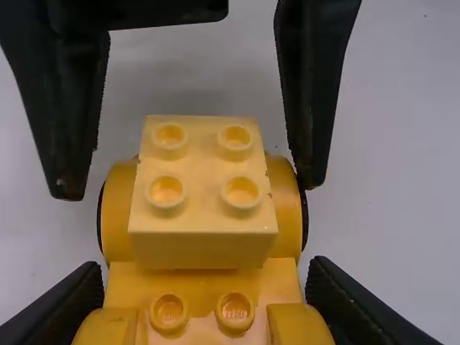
Q1. Quick sanity check: is the pale yellow block at pixel (191, 220) closer than 3 inches to the end effector tips? Write 1 for yes and 0 for no.
A1. 1

